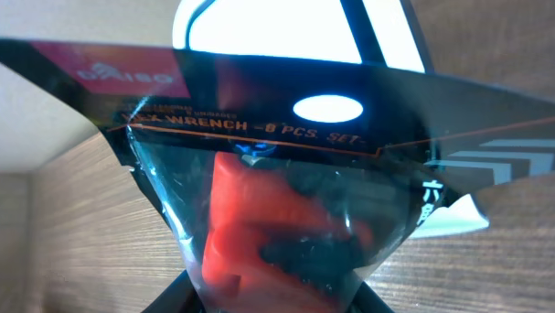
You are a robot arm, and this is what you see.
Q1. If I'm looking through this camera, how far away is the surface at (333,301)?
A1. I'd estimate 6.3 cm.

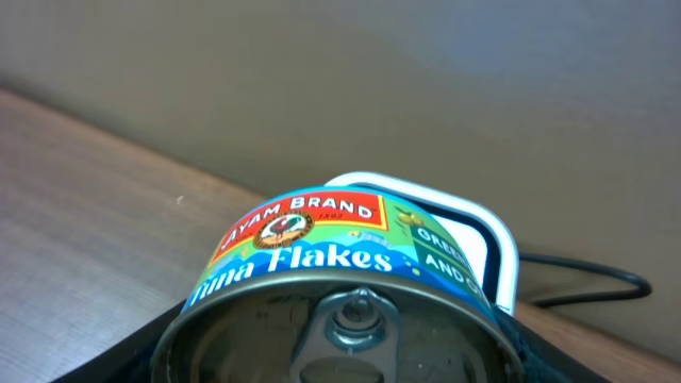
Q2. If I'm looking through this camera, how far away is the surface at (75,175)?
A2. I'd estimate 25.8 cm.

